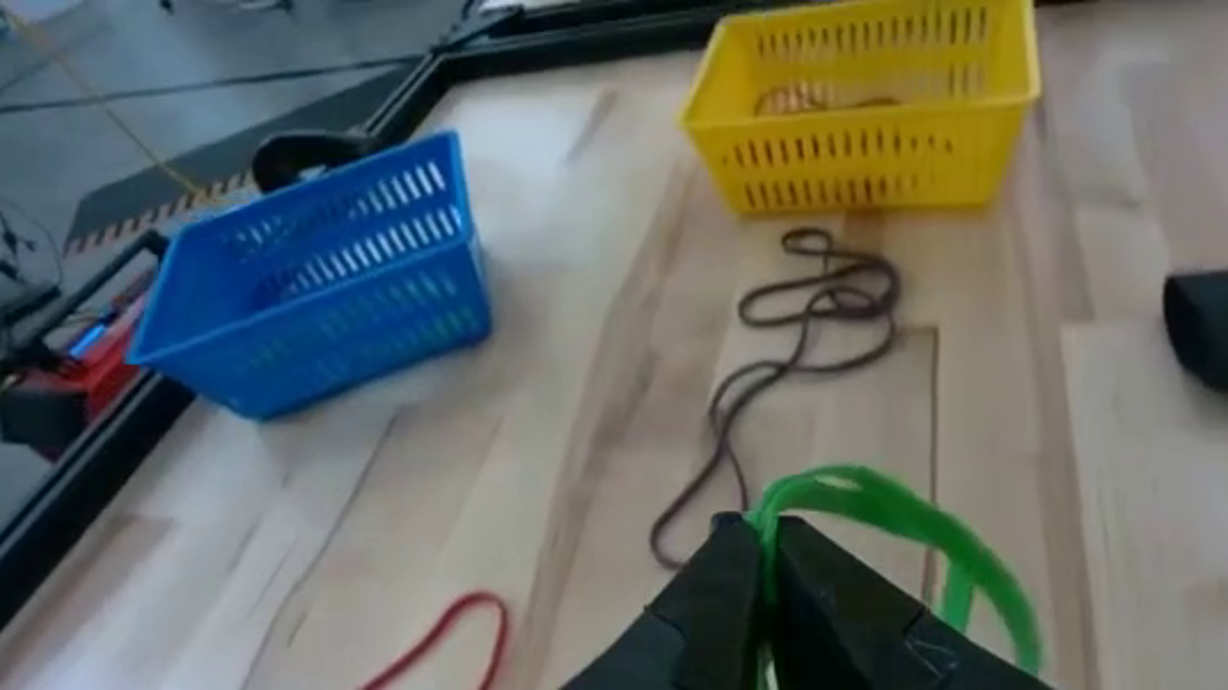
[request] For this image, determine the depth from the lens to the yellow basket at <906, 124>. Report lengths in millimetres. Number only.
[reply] 305
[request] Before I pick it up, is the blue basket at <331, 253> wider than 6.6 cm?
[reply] yes
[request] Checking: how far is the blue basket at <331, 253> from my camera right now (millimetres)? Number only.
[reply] 399
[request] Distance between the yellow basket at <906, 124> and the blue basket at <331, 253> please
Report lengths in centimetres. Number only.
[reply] 30.1
